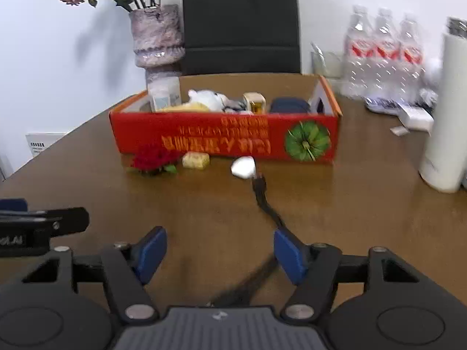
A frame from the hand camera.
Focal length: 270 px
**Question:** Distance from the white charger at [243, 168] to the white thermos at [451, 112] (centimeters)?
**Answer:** Estimated: 26.4 centimeters.

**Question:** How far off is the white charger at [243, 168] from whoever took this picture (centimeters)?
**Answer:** I'd say 33.0 centimeters.

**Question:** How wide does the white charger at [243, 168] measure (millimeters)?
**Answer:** That'd be about 31 millimeters.

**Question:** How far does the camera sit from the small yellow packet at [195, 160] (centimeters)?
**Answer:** Estimated at 35.9 centimeters.

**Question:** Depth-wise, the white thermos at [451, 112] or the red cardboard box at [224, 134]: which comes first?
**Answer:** Should be the white thermos.

